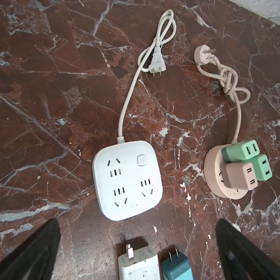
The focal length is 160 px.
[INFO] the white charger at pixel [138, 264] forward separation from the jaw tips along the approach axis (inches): 2.3
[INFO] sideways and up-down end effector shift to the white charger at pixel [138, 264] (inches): right: 0.0 / down: 5.9
